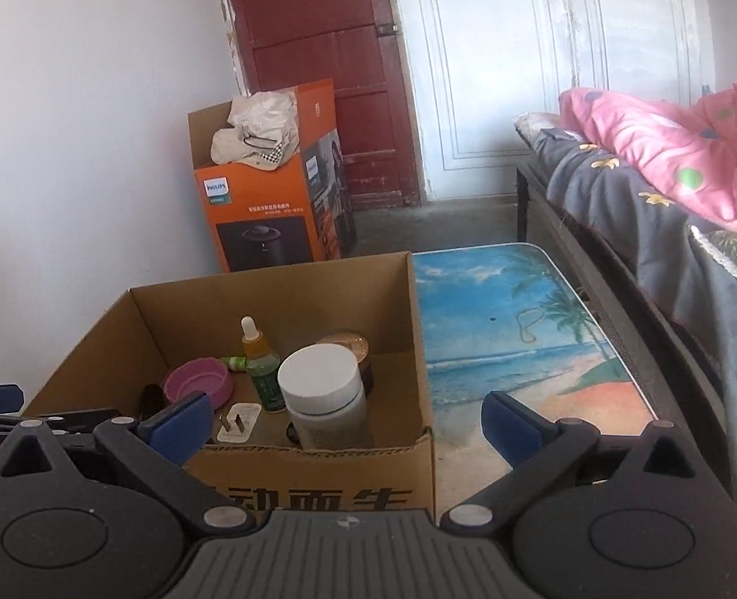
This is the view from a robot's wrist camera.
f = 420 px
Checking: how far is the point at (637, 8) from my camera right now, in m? The camera is 1.346 m from the point at (637, 8).
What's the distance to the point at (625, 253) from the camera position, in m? Its depth is about 0.493 m.
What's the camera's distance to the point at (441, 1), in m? That's 1.525 m.
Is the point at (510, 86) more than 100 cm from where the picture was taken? Yes
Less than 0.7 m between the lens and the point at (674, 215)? Yes
